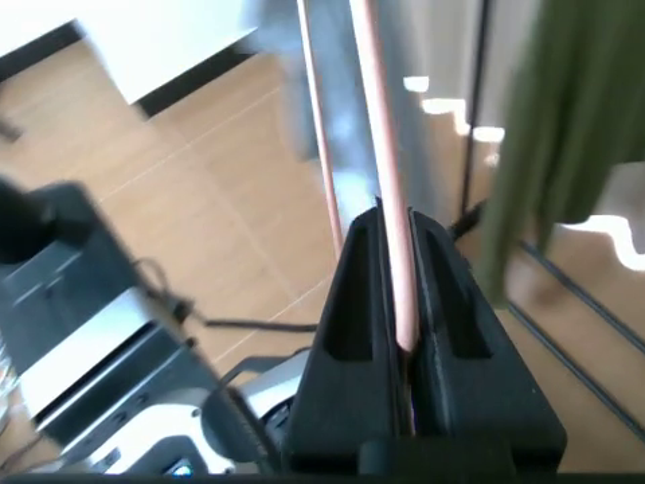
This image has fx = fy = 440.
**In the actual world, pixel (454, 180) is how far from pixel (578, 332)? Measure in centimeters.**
About 53 centimetres

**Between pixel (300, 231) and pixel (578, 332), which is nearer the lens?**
Pixel (578, 332)

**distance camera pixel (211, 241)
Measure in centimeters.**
About 144 centimetres

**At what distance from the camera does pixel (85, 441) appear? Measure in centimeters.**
About 41 centimetres

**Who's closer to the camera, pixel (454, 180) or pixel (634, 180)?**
Pixel (634, 180)

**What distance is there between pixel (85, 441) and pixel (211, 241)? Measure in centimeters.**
About 105 centimetres

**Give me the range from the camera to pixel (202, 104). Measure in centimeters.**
About 172 centimetres

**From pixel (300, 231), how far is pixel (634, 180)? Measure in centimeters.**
About 90 centimetres

